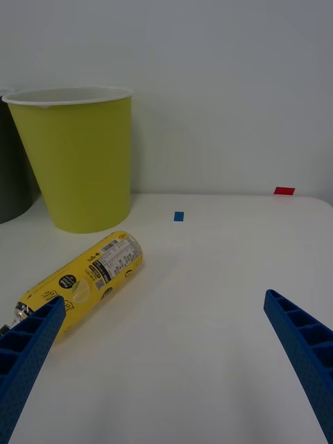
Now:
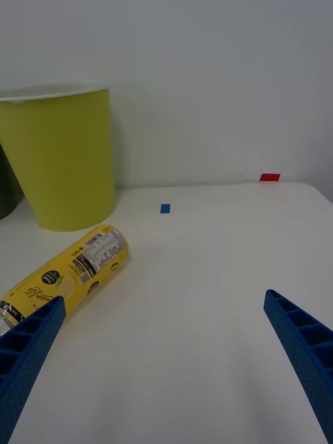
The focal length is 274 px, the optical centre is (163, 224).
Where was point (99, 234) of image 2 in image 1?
[115, 241]
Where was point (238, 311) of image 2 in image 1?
[248, 326]
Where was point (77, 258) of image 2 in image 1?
[93, 264]
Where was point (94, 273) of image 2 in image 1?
[109, 279]
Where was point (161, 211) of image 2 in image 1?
[175, 219]
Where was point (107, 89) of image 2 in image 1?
[130, 97]
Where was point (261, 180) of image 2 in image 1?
[275, 193]
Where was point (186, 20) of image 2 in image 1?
[213, 32]
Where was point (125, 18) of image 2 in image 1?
[153, 27]
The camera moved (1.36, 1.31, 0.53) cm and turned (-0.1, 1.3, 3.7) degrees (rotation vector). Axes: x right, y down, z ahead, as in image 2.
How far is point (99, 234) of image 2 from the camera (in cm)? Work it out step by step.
In image 1: (115, 241)
Lens distortion: small
With the camera's turn undone = (115, 241) rotated by (0.1, -1.3, -3.7) degrees = (110, 244)
Shift in x = 110 - 99 = 11 px
Pixels from centre = 110 - 163 = -53 px
Depth = (focal length · move right - pixels from centre · move ahead) / shift = (274 · 1.36 - (-53) · 0.53) / 11 = (372.64 - (-28.09)) / 11 = 400.73 / 11 = 36.4 cm
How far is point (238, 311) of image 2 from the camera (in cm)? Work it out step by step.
In image 1: (248, 326)
Lens distortion: small
With the camera's turn undone = (248, 326) rotated by (0.1, -1.3, -3.7) degrees = (248, 319)
Shift in x = 248 - 238 = 10 px
Pixels from centre = 248 - 163 = 85 px
Depth = (focal length · move right - pixels from centre · move ahead) / shift = (274 · 1.36 - 85 · 0.53) / 10 = (372.64 - 45.05) / 10 = 327.59 / 10 = 32.8 cm
